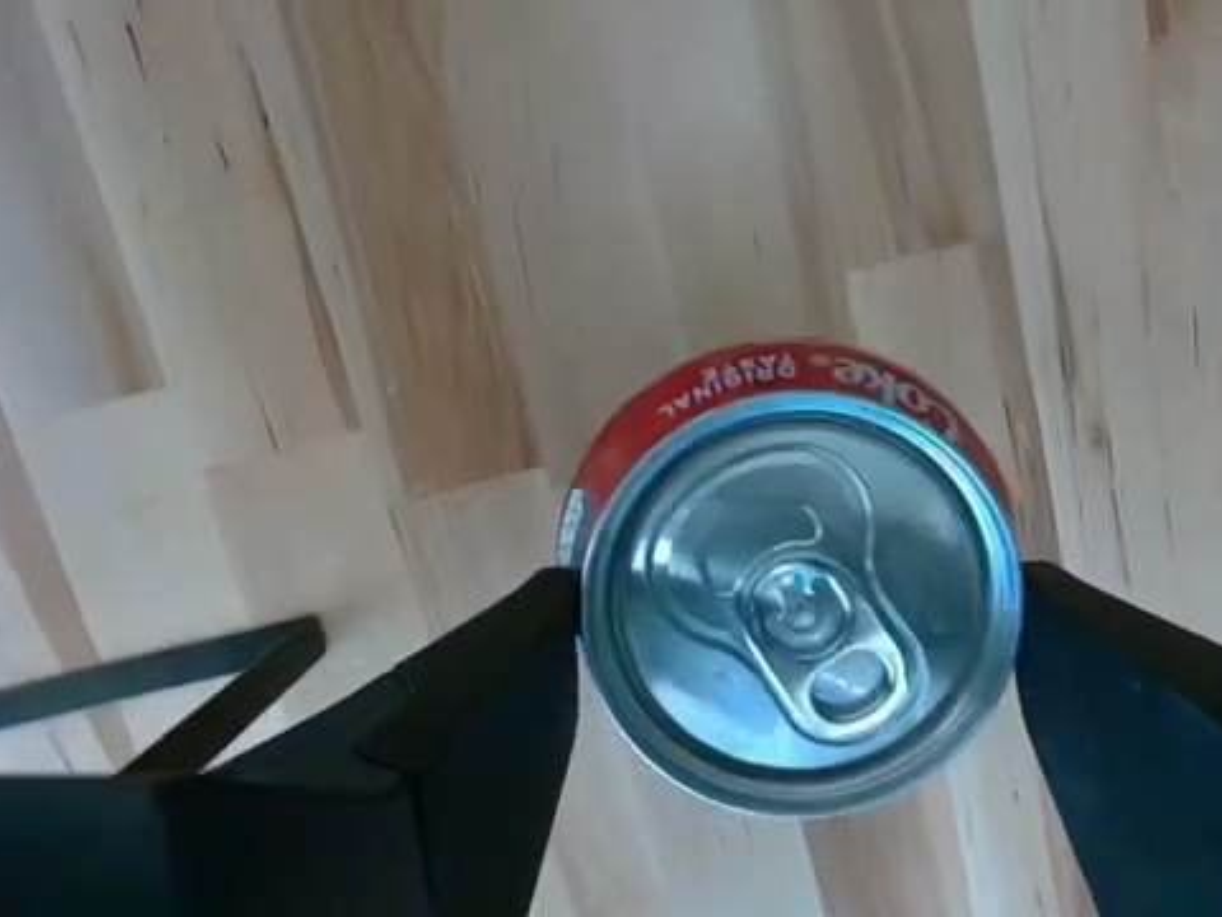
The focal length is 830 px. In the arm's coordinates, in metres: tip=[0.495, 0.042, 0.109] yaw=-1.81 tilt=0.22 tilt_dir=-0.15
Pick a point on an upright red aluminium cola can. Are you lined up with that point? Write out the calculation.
Upright red aluminium cola can: pixel (795, 604)
Where the gripper would land: (794, 610)
Error right in the picture ≈ 0.000 m
Error up in the picture ≈ 0.003 m
Picture right, in the arm's axes = (cos(yaw), sin(yaw)) = (cos(-1.81), sin(-1.81)) = (-0.237, -0.972)
Picture up, in the arm's axes = (-sin(yaw), cos(yaw)) = (0.972, -0.237)
Move = error right × picture right + error up × picture up = 0.000 × (-0.237, -0.972) + 0.003 × (0.972, -0.237) = (0.003, -0.001) m
New position = tip + move = (0.495, 0.042) + (0.003, -0.001) = (0.498, 0.041) m
Length of the move = √(0.003² + (-0.001)²) = 0.003 m
Lined up (within 0.02 m)? 0.003 < 0.02, so yes
